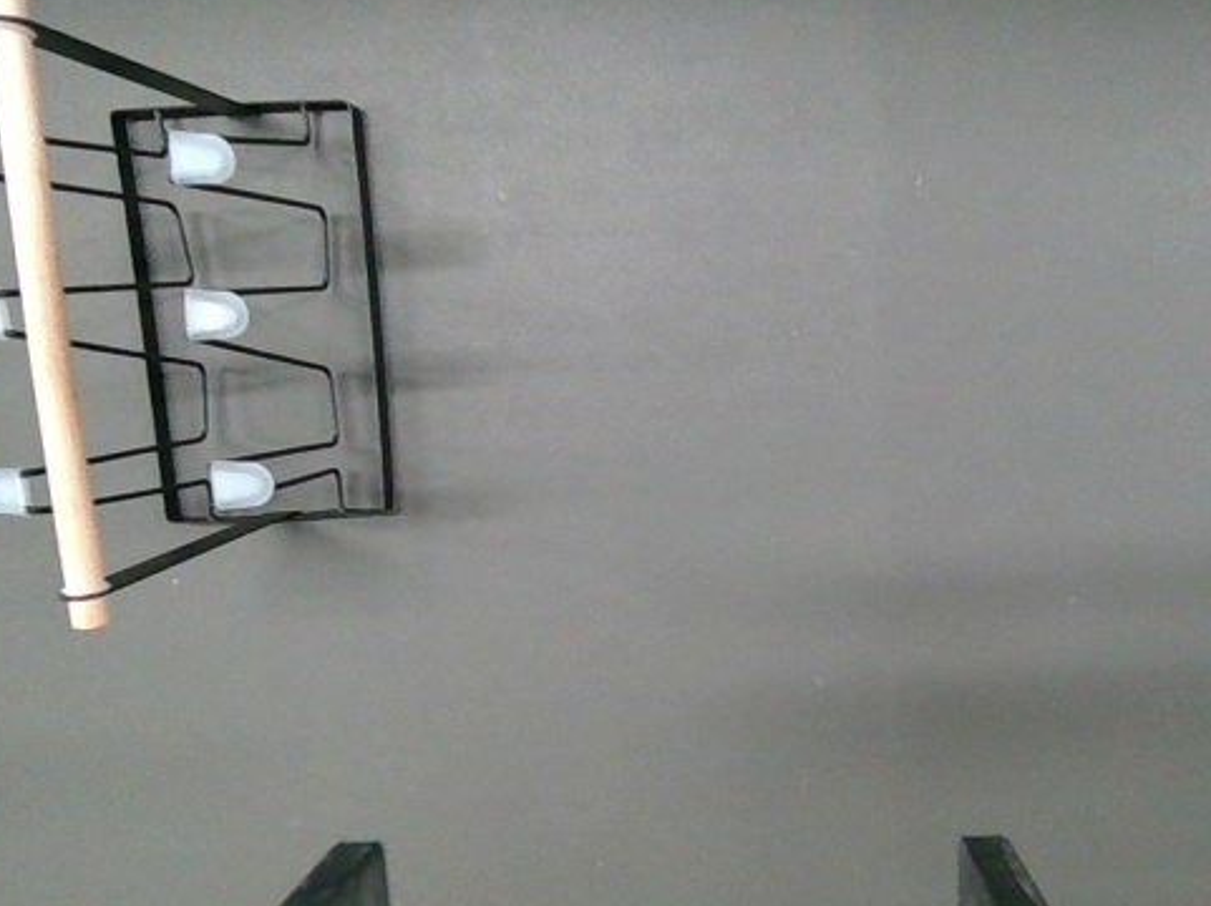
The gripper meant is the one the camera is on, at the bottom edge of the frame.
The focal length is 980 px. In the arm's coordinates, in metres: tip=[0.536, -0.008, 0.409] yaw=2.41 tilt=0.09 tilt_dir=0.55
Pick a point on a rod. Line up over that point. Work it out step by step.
Rod: at (11, 51)
Spot straight below the gripper: (739, 518)
Offset right in the image ≈ -0.263 m
Offset up in the image ≈ 0.207 m
Image right, in the arm's axes = (cos(yaw), sin(yaw)) = (cos(2.41), sin(2.41)) = (-0.744, 0.668)
Image up, in the arm's axes = (-sin(yaw), cos(yaw)) = (-0.668, -0.744)
Move = offset right × image right + offset up × image up = -0.263 × (-0.744, 0.668) + 0.207 × (-0.668, -0.744) = (0.057, -0.330) m
New position = tip + move = (0.536, -0.008) + (0.057, -0.330) = (0.593, -0.338) m
Distance to move = √(0.057² + (-0.330)²) = 0.335 m
Lined up before the move (within 0.02 m)? 0.335 ≥ 0.02, so no
